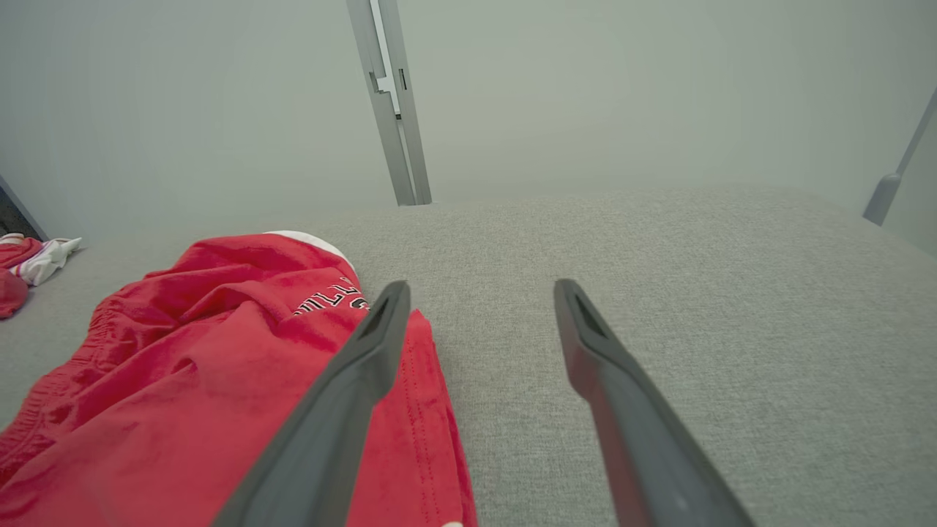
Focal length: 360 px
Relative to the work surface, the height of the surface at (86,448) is 17 millimeters.
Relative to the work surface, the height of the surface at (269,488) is 125 millimeters.
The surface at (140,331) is 22 millimeters above the work surface.
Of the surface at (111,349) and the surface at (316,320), the surface at (316,320) is higher.
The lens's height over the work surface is 180 millimeters.
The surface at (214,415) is 26 millimeters above the work surface.
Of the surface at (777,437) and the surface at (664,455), the surface at (664,455) is higher.
